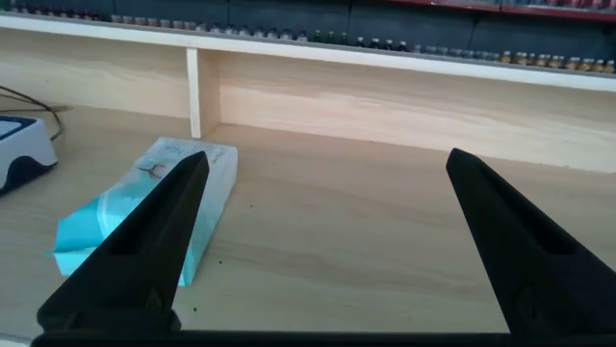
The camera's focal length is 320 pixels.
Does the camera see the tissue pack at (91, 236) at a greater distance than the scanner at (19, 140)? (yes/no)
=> No.
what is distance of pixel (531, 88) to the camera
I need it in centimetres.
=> 47.5
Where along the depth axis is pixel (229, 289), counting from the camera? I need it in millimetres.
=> 248
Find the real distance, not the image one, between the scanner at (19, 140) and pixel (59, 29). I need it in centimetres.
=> 27.8
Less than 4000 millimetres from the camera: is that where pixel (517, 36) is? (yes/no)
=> Yes.
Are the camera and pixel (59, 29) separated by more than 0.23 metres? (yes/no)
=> Yes.
